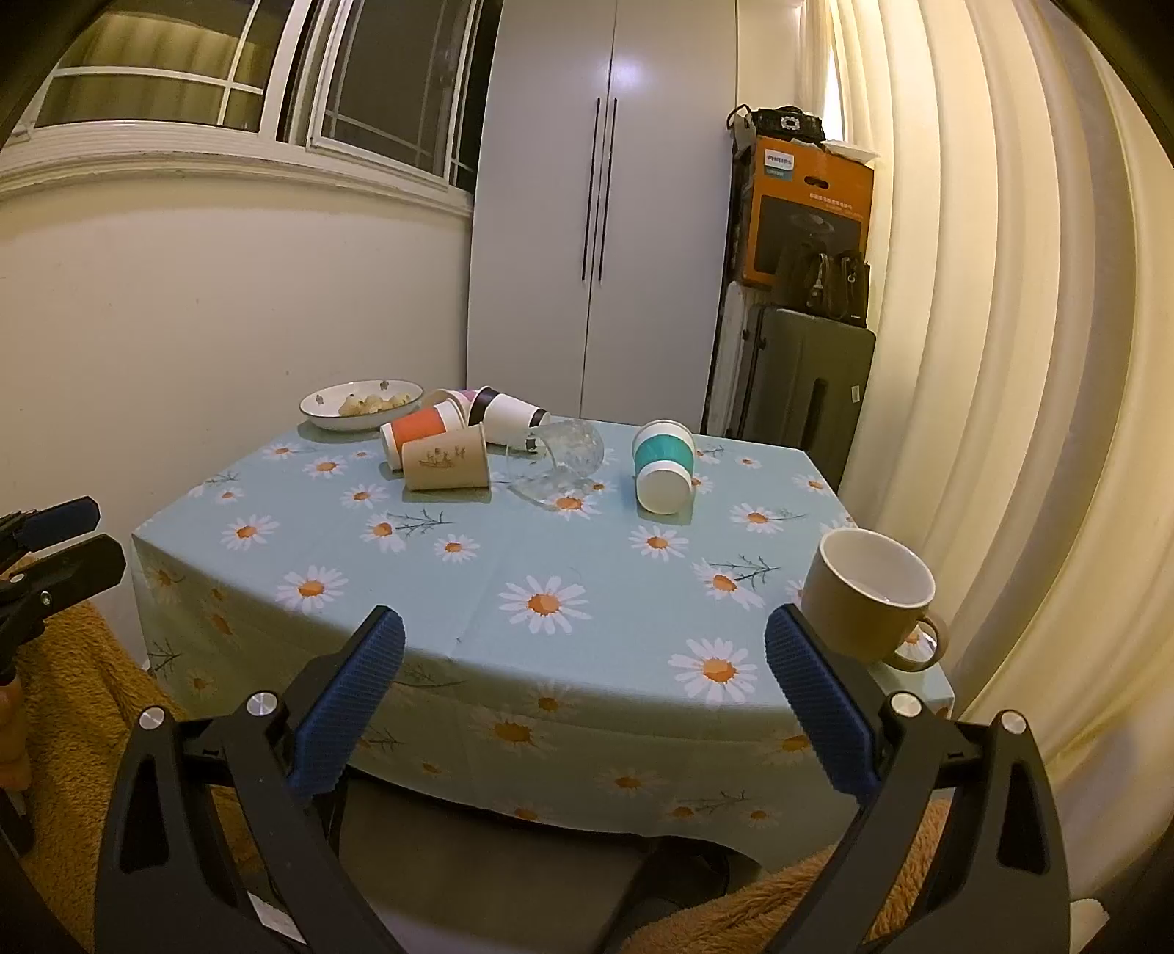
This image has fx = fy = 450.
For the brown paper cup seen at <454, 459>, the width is 5.7 cm.
